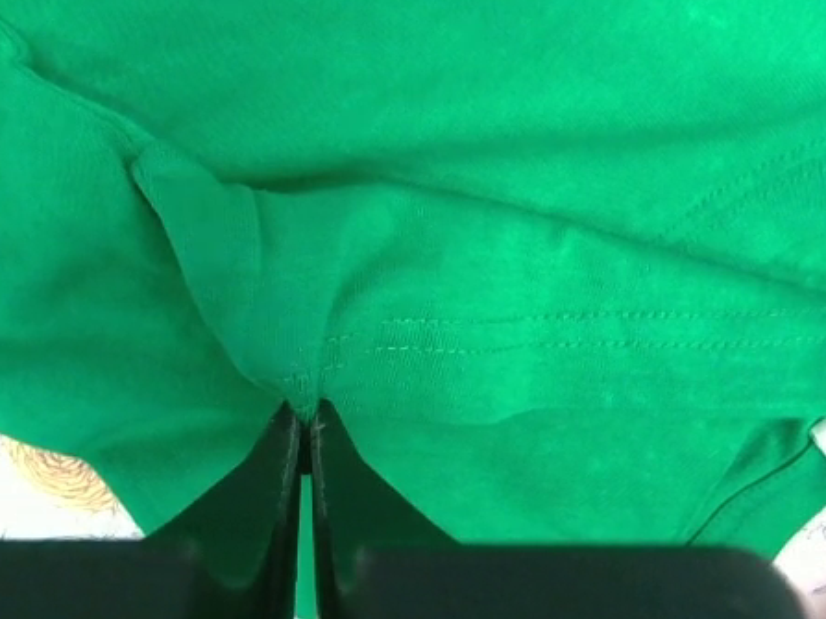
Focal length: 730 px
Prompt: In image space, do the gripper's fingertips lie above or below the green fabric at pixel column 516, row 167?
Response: Below

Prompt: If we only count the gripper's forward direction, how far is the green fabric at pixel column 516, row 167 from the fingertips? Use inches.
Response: 1.7 inches

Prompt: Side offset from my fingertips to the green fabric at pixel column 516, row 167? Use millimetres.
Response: Right 45 millimetres

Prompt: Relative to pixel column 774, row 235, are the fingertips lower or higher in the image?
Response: Lower

